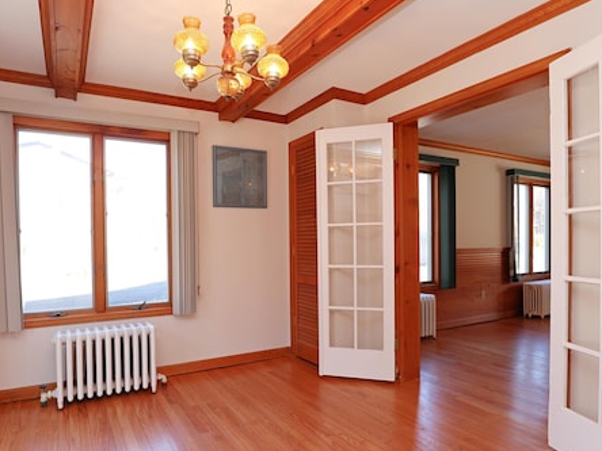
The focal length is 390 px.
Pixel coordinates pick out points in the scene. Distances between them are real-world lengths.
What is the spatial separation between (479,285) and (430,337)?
140cm

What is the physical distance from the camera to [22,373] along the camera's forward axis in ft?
9.35

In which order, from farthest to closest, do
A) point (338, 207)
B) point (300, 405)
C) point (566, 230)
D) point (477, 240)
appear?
point (477, 240) → point (338, 207) → point (300, 405) → point (566, 230)

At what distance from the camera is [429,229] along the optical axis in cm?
541

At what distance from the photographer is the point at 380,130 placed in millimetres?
3360

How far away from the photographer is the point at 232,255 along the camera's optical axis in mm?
3785

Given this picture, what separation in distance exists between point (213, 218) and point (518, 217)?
4.94 metres

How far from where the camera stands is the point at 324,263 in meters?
3.45

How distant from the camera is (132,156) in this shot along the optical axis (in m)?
3.43

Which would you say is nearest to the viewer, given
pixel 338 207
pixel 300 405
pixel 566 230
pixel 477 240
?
pixel 566 230

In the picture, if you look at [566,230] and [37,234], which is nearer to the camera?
[566,230]

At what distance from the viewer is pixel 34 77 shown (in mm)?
3012

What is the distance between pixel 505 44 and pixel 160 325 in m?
3.32

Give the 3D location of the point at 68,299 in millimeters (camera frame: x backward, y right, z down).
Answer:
(-3108, -1915, 618)

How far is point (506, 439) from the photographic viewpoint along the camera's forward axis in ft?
7.55

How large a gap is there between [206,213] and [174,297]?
32.6 inches

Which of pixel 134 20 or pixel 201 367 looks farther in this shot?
pixel 201 367

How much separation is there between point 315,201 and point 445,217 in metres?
2.50

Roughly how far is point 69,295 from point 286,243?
2.04 m

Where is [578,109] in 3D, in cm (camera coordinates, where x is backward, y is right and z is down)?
(-214, 142, -59)

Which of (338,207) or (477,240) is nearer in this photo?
(338,207)

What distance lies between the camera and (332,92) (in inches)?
137

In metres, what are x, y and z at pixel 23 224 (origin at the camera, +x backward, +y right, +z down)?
(-2.96, -2.16, 0.00)
